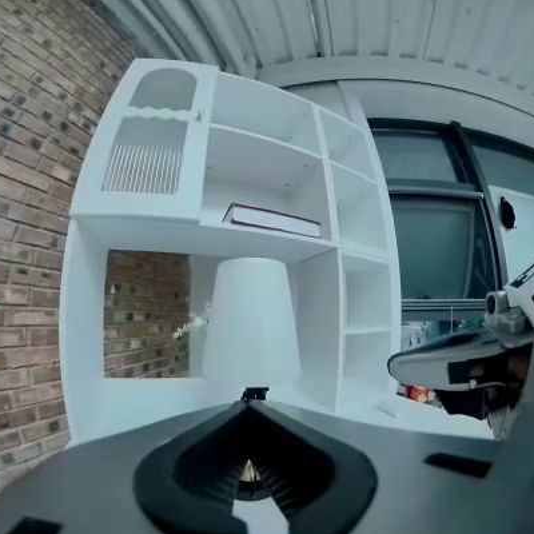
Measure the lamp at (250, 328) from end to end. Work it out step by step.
Real size ≈ 16.5 cm
Edge pixels: (250, 258), (250, 386)
Size in pixels = 386 − 258 = 128 px
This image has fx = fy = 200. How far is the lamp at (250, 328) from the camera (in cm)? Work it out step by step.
Depth = focal length × real size / size in pixels = 200 × 16.5 / 128 = 25.8 cm
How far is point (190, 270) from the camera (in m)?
1.181
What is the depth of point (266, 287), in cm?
26.7
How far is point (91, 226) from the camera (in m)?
0.395
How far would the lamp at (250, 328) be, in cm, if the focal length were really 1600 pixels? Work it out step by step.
Depth = focal length × real size / size in pixels = 1600 × 16.5 / 128 = 206.2 cm
